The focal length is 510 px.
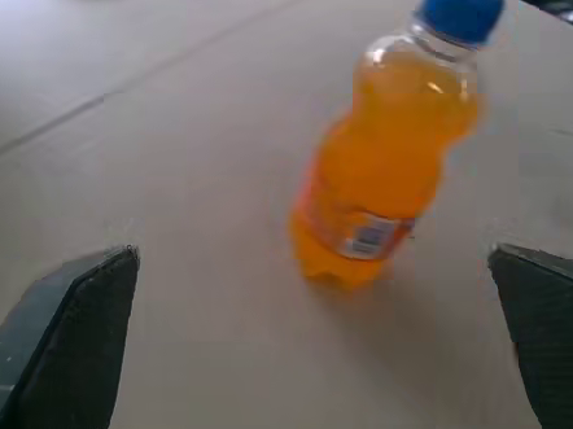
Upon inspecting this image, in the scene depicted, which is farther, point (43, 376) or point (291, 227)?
point (291, 227)

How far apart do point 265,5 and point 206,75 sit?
152 mm

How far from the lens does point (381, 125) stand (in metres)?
0.206

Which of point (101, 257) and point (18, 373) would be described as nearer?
point (18, 373)

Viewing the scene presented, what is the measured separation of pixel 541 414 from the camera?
8.2cm

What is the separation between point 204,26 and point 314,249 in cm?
26.3

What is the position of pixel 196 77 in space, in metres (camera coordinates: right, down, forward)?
(-0.066, -0.101, 0.380)

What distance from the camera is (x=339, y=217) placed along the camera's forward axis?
239mm

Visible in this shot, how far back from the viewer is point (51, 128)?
30.1 cm

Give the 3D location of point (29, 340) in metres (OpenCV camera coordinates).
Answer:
(-0.032, 0.016, 0.062)

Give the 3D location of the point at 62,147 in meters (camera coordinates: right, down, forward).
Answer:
(-0.130, -0.039, 0.294)

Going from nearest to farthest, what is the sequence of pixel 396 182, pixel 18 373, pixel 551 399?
1. pixel 18 373
2. pixel 551 399
3. pixel 396 182

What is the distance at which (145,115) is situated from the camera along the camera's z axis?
1.097ft

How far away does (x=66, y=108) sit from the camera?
316 millimetres

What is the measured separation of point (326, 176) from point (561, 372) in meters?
0.167

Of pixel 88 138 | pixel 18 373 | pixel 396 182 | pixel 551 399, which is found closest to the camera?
pixel 18 373

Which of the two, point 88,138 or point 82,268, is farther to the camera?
point 88,138

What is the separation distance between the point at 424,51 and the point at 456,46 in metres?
0.012

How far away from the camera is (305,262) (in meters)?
0.269

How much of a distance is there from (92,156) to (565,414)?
0.909ft

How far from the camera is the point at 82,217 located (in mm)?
264

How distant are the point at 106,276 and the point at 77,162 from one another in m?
0.230

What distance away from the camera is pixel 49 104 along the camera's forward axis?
315mm
